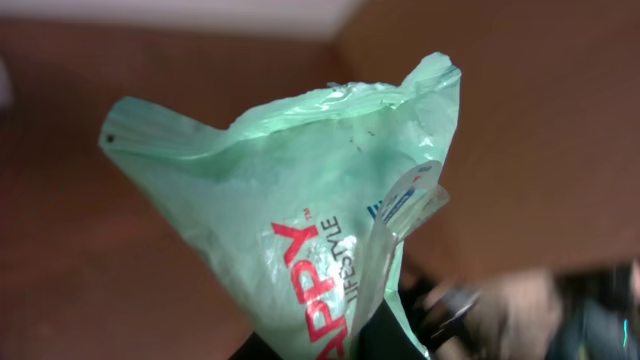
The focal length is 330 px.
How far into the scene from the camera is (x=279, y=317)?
0.069 m

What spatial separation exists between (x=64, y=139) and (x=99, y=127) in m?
0.045

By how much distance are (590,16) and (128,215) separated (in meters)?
0.830

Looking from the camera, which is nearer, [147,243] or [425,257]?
[147,243]

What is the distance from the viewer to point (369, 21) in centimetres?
86.8

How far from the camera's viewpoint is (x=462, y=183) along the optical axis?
816mm

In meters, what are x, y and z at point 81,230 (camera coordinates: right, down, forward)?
(-0.286, 0.059, 0.382)

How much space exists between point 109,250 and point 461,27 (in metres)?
0.788

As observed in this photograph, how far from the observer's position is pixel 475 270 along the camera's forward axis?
0.852 metres

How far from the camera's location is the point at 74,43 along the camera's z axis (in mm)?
469

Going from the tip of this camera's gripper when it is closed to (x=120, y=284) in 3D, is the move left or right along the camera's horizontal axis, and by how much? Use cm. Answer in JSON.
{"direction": "left", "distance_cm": 24.0}

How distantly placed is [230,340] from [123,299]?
0.476 ft

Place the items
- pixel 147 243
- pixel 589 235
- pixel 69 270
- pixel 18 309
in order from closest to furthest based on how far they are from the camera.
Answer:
pixel 18 309 → pixel 69 270 → pixel 147 243 → pixel 589 235

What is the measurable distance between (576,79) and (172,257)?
2.533ft

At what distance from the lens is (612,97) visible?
1.938 feet

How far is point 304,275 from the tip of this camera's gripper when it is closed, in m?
0.024

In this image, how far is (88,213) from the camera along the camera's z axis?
39.3 cm

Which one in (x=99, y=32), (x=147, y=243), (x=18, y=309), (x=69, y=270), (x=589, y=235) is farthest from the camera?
(x=589, y=235)

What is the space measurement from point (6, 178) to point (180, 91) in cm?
26.8

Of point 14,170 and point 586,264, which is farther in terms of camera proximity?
point 586,264

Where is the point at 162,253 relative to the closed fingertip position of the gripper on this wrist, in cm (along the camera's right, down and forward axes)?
(-21.1, 6.3, 33.3)

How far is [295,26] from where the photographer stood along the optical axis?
814mm

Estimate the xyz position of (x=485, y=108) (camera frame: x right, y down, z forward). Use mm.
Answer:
(370, -164, 735)

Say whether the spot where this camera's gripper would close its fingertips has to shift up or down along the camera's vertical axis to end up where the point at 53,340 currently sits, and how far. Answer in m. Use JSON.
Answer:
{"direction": "down", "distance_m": 0.130}

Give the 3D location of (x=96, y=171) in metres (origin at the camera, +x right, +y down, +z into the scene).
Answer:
(-0.293, -0.012, 0.417)

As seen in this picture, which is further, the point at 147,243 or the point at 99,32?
the point at 99,32

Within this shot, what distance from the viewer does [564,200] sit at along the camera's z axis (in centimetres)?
68.3
